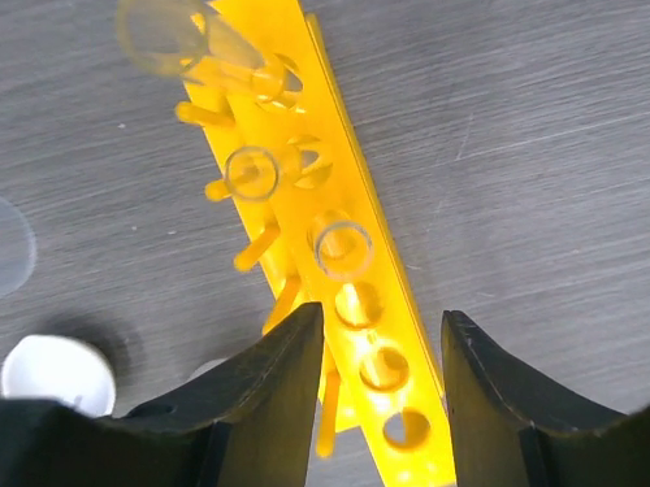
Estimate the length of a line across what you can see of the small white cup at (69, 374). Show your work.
True size ≈ 6.2 cm
Edge pixels: (5, 360), (114, 385)
Size in pixels = √((114 − 5)² + (385 − 360)²) = 112 px
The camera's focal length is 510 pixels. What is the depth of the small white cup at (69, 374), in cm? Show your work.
Distance from the camera = focal length × true size ÷ size in pixels = 510 × 6.2 ÷ 112 = 28.2 cm
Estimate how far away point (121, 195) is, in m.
0.29
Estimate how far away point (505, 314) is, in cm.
31.7
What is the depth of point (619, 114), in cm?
29.1
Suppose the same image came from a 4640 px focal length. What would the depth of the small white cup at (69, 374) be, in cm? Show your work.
Distance from the camera = focal length × true size ÷ size in pixels = 4640 × 6.2 ÷ 112 = 256.9 cm
